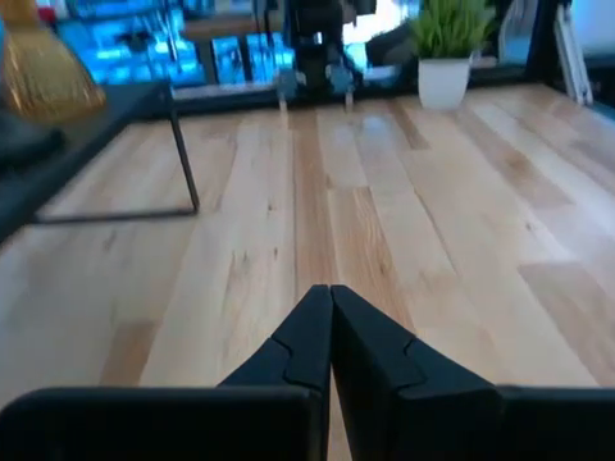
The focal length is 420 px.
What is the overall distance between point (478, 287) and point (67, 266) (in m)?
0.360

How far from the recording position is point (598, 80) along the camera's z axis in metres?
0.697

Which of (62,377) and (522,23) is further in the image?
(522,23)

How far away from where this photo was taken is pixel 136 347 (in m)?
0.287

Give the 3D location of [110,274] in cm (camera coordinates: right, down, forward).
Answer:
(-17.7, 4.0, 36.5)

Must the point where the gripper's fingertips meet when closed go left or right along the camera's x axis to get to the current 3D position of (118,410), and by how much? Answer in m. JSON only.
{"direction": "left", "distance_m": 0.022}

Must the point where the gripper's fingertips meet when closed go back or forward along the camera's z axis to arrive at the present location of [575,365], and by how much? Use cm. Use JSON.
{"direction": "forward", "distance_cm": 13.9}

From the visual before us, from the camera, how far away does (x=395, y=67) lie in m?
0.734

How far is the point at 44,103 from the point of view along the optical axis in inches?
10.91

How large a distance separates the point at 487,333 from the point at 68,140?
0.289 m

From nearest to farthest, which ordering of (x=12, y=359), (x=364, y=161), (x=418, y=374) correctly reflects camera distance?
1. (x=418, y=374)
2. (x=12, y=359)
3. (x=364, y=161)

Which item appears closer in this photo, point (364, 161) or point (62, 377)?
point (62, 377)

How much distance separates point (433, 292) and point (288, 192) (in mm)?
211

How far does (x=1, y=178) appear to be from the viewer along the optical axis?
203 millimetres

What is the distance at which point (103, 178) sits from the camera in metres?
0.545

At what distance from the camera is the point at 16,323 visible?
1.044 feet

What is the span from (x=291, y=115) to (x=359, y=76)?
5.97 inches

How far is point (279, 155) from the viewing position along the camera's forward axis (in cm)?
55.6

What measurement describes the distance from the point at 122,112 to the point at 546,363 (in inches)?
12.45

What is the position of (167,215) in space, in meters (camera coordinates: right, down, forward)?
(-0.152, -0.016, 0.443)

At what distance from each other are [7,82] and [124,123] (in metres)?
0.089

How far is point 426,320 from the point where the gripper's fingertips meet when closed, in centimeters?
19.9

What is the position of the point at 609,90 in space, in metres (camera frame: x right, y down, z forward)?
(0.503, -0.234, 0.705)

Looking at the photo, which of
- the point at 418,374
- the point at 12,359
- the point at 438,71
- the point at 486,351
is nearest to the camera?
the point at 418,374

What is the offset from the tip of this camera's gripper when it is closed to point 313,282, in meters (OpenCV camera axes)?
(-0.002, 0.021, 0.224)

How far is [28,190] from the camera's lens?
18.7 cm

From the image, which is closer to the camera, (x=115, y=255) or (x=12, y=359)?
(x=12, y=359)
